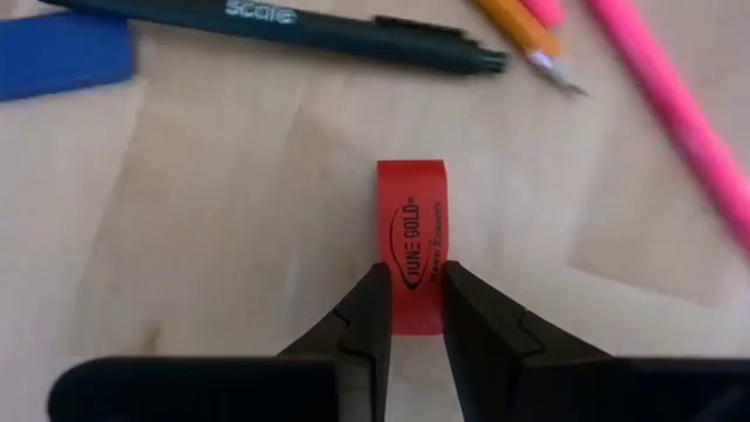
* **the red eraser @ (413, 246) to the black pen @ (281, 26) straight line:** 73 mm
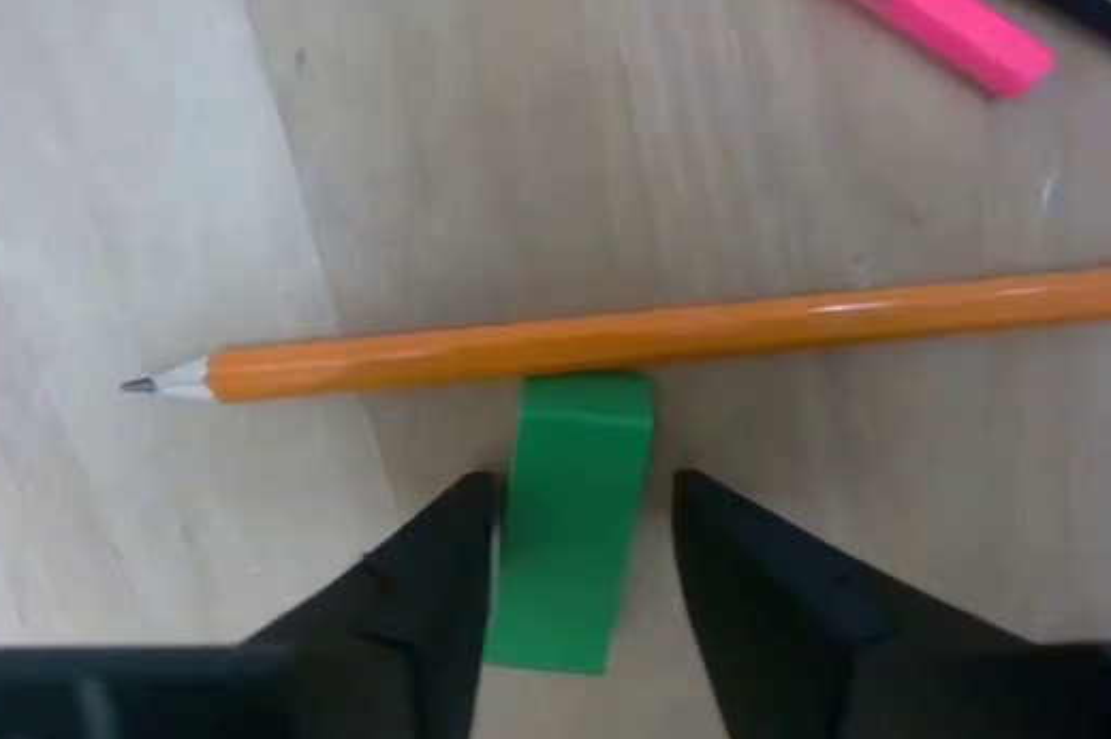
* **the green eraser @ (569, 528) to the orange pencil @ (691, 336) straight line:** 31 mm
